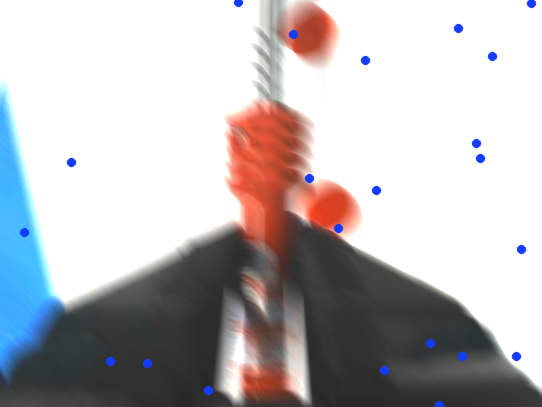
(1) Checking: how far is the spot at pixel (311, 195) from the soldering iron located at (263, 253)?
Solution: Estimated: 4.9 cm.
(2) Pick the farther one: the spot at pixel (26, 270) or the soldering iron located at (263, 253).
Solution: The spot at pixel (26, 270) is more distant.
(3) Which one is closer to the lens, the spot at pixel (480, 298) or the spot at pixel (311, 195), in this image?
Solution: The spot at pixel (311, 195), I think.
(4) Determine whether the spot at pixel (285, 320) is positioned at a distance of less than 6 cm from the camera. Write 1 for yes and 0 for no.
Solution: 0
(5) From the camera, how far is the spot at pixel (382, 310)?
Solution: Close to 8.2 cm.
